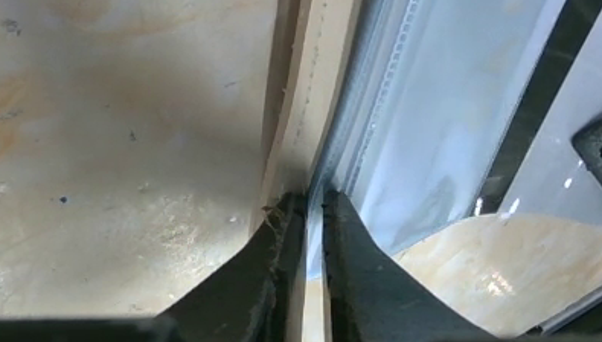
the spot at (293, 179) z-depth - 0.142 meters.
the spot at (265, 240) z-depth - 0.112 meters.
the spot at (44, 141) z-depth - 0.107 meters.
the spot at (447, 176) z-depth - 0.170 meters.
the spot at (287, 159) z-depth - 0.137 meters.
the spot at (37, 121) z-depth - 0.103 meters.
